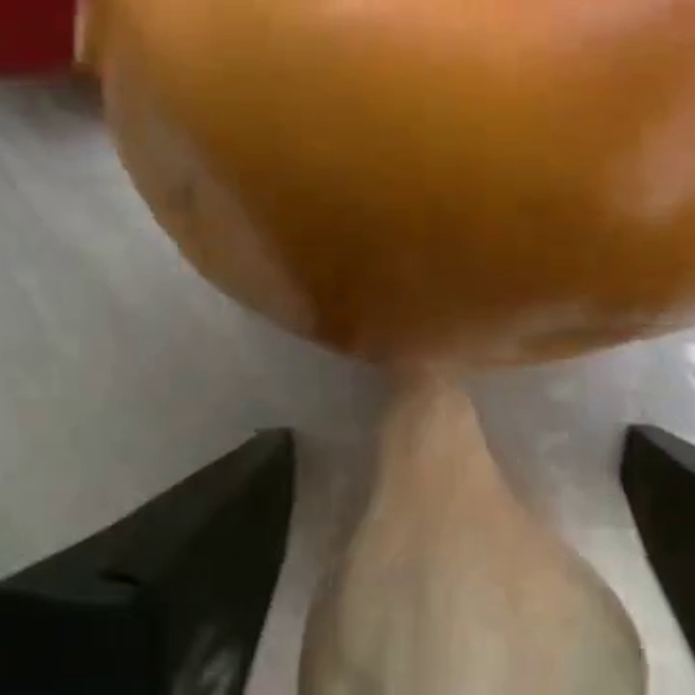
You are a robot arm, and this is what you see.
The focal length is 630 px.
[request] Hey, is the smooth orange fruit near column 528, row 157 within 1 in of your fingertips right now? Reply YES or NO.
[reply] NO
